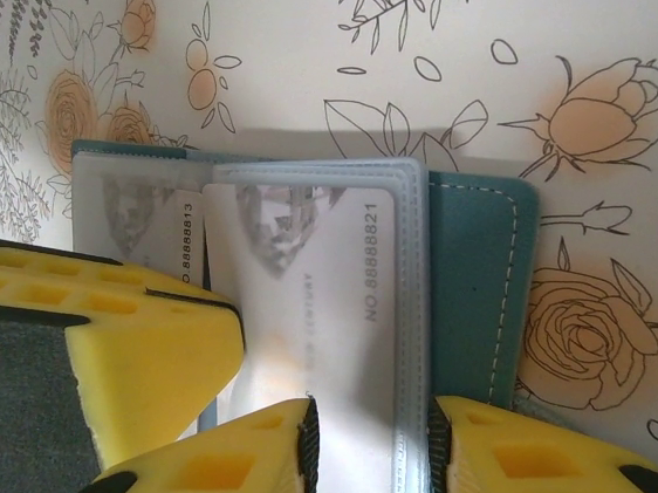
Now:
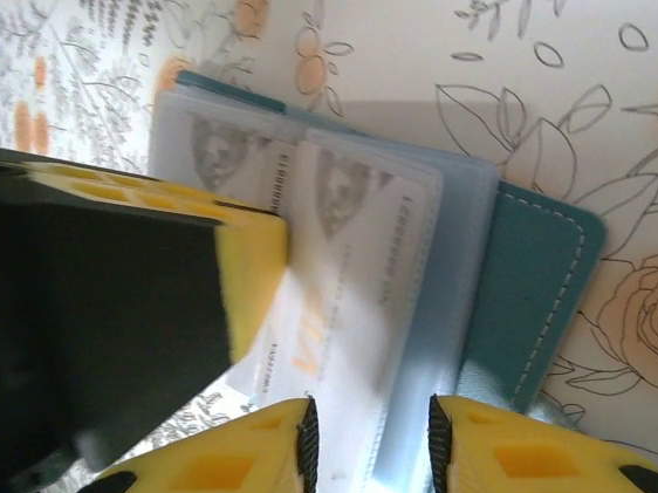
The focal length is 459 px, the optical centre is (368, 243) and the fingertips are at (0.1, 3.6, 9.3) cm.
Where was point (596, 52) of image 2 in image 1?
[471, 66]
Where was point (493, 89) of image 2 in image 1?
[378, 104]
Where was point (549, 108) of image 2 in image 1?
[431, 123]
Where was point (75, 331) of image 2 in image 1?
out of view
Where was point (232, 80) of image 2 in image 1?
[124, 94]
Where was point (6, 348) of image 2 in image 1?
out of view
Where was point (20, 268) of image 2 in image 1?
out of view
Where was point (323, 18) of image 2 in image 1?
[211, 29]
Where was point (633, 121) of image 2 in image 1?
[509, 135]
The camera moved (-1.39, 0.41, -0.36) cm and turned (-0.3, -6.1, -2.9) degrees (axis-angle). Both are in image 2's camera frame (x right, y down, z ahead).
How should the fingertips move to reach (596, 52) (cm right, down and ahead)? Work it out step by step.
Match in image 1: (471, 66)
Lens distortion: small
With the camera's turn undone = (471, 66) rotated by (0.3, 6.1, 2.9) degrees = (533, 64)
Disparity in x = 533 - 596 = -63 px
Pixels from centre = 533 - 368 = 165 px
Depth = (focal length × move right - pixels from centre × move ahead) / disparity = (459 × (-1.39) - 165 × (-0.36)) / (-63) = (-638.01 - (-59.4)) / (-63) = -578.61 / (-63) = 9.2 cm
Right of the camera = (x - centre x) × depth / focal length = (596 - 368) × 9.2 / 459 = 4.6 cm
Down from the camera = (y - centre y) × depth / focal length = (52 - 243) × 9.2 / 459 = -3.8 cm
From the fingertips = (right, down, depth) - fingertips = (4.6, -3.8, 9.2) - (0.1, 3.6, 9.3) = (4.5, -7.4, -0.1) cm
Would closing now pinch that exact spot? no
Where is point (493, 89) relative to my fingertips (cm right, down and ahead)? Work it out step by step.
Match in image 1: (378, 104)
Lens distortion: small
With the camera's turn undone = (378, 104) rotated by (0.3, 6.1, 2.9) degrees = (434, 102)
Disparity in x = 434 - 493 = -59 px
Pixels from centre = 434 - 368 = 66 px
Depth = (focal length × move right - pixels from centre × move ahead) / disparity = (459 × (-1.39) - 66 × (-0.36)) / (-59) = (-638.01 - (-23.76)) / (-59) = -614.25 / (-59) = 10.4 cm
Right of the camera = (x - centre x) × depth / focal length = (493 - 368) × 10.4 / 459 = 2.8 cm
Down from the camera = (y - centre y) × depth / focal length = (89 - 243) × 10.4 / 459 = -3.5 cm
From the fingertips = (right, down, depth) - fingertips = (2.8, -3.5, 10.4) - (0.1, 3.6, 9.3) = (2.7, -7.1, 1.1) cm
Would closing now pinch that exact spot? no
